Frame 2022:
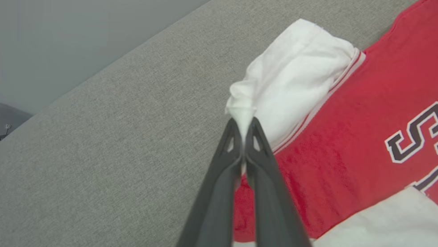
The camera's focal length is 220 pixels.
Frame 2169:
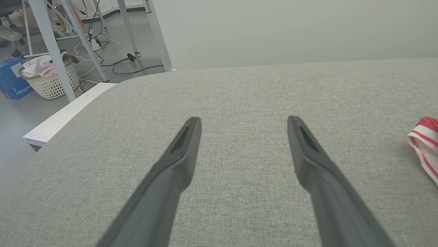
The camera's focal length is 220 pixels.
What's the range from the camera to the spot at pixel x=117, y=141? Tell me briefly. Roughly 29.5 centimeters.
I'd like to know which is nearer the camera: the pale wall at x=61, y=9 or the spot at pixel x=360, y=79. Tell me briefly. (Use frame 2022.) It's the spot at pixel x=360, y=79.
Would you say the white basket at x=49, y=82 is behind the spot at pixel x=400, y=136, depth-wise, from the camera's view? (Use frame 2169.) Yep.
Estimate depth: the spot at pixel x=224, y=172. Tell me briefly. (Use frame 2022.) It's roughly 7.7 centimeters from the lens.
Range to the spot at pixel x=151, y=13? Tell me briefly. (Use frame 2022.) Close to 45.7 centimeters.
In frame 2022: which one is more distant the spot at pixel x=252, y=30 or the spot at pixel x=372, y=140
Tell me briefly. The spot at pixel x=252, y=30 is the farther one.
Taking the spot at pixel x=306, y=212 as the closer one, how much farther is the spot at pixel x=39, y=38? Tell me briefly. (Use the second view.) Something like 195.8 centimeters.
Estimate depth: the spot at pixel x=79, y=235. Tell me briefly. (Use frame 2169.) 20.5 centimeters or so.
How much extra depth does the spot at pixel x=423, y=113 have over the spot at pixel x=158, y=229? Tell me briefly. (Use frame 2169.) Something like 16.3 centimeters.
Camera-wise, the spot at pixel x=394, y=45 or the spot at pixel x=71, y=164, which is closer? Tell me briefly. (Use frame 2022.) The spot at pixel x=394, y=45, it seems.
